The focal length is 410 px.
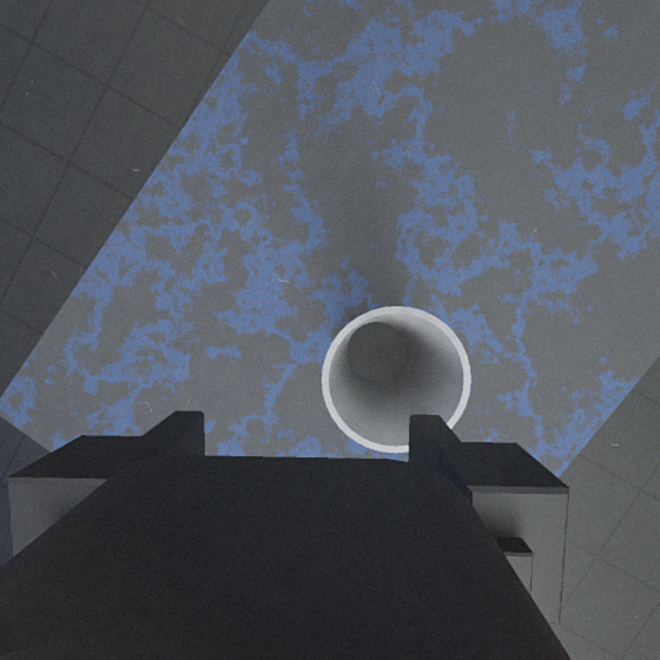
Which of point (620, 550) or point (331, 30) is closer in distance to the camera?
point (331, 30)

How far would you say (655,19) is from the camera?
26.2cm

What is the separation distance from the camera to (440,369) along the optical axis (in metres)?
0.212

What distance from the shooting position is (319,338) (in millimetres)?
284

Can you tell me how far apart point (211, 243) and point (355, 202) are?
0.101 m

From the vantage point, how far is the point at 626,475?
28.7 cm

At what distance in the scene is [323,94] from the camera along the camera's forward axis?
10.65 inches

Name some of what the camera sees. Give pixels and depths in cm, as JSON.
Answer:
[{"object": "cup", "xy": [394, 376], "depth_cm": 27.7}]

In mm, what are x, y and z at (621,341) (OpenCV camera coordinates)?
(198, 8, 279)

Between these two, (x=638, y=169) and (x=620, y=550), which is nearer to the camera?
(x=638, y=169)

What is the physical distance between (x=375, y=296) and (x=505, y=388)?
0.360 feet

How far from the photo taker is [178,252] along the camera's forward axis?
0.923 ft

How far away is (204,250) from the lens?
0.921 feet

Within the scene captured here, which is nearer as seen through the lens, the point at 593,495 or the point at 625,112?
the point at 625,112

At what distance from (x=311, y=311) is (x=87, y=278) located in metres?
0.156

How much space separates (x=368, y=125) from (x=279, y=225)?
8.8 cm

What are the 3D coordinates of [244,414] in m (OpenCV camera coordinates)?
(-0.060, 0.059, 0.290)

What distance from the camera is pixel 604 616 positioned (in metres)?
0.296
